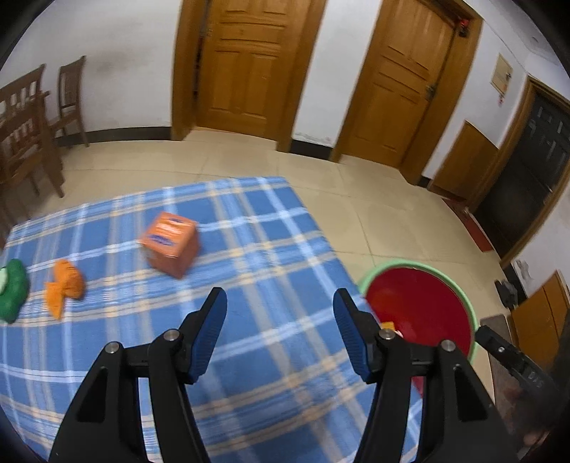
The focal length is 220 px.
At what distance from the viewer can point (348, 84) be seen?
1.253 metres

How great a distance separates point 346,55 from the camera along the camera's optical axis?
1.079m

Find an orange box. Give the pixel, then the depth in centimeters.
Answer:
[170,243], 18.5 centimeters

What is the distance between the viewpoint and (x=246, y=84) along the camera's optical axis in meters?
1.468

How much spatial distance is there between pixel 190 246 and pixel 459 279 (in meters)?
1.588

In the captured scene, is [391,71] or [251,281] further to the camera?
[391,71]

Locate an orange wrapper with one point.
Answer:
(66, 285)

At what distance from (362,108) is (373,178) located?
2.076ft

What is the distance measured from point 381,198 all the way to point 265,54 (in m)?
1.445

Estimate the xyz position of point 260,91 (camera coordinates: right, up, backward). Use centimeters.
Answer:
(-17.7, 117.0, -150.1)

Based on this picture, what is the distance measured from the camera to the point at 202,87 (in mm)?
1486

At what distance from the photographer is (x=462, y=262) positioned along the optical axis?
4.063ft

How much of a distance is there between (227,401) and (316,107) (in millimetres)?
1685

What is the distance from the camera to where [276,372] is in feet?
0.546

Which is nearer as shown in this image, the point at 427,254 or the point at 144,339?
the point at 144,339

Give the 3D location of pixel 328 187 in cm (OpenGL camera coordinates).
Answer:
(31.0, 32.9, -144.4)

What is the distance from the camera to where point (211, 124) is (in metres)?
1.729

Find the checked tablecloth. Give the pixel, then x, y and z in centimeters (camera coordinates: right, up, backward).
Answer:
[249,249], at (-3.8, -1.7, -25.4)

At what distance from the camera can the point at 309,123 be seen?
4.932 ft
